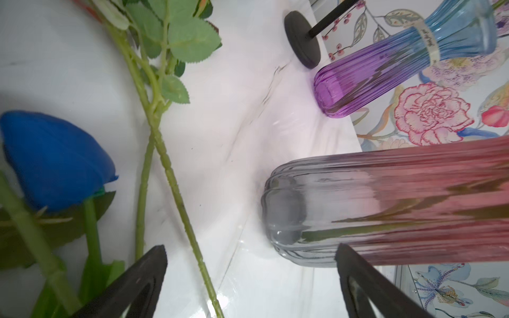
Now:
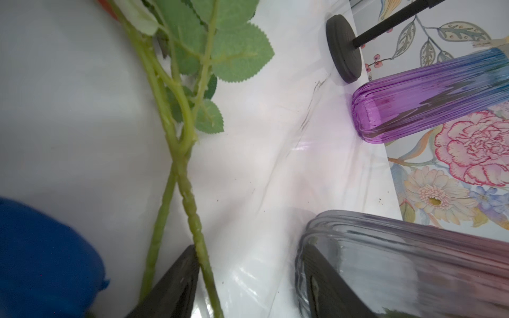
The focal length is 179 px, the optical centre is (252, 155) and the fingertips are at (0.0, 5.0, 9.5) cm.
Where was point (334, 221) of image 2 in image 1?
[293, 165]
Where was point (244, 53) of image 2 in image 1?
[195, 39]
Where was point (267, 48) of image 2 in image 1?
[214, 35]
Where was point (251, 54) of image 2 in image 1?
[201, 40]
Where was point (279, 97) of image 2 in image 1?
[241, 79]
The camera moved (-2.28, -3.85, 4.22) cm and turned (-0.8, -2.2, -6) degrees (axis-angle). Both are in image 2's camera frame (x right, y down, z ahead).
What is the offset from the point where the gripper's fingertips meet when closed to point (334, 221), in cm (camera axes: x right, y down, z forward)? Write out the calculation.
Same point in image 1: (293, 165)
Lens distortion: small
Without the rotation = (293, 165) rotated by (0.8, 2.2, 6) degrees = (299, 167)
Shift in y = 167 - 221 = -54 px
Pixels from centre = 167 - 155 = 12 px
Depth = (focal length * move down - pixels from centre * move ahead) / shift = (179 * (-3.85) - 12 * 4.22) / (-54) = (-689.15 - 50.64) / (-54) = -739.79 / (-54) = 13.7 cm
Right of the camera: about 6.4 cm
Down from the camera: about 4.8 cm
Offset = (right, down, depth) - fingertips = (6.4, 4.8, 13.7) - (0.0, 5.0, 9.5) = (6.4, -0.2, 4.2) cm
Is that point where the fingertips would close? no
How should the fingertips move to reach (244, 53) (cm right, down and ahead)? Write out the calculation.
Same point in image 1: (195, 39)
Lens distortion: small
Without the rotation = (195, 39) rotated by (0.8, 2.2, 6) degrees = (214, 32)
Shift in x = 214 - 244 = -30 px
Pixels from centre = 214 - 252 = -38 px
Depth = (focal length * move right - pixels from centre * move ahead) / shift = (179 * (-2.28) - (-38) * 4.22) / (-30) = (-408.12 - (-160.36)) / (-30) = -247.76 / (-30) = 8.3 cm
Right of the camera: about -0.4 cm
Down from the camera: about -4.4 cm
Offset = (right, down, depth) - fingertips = (-0.4, -4.4, 8.3) - (0.0, 5.0, 9.5) = (-0.4, -9.4, -1.2) cm
Is that point where the fingertips would close? no
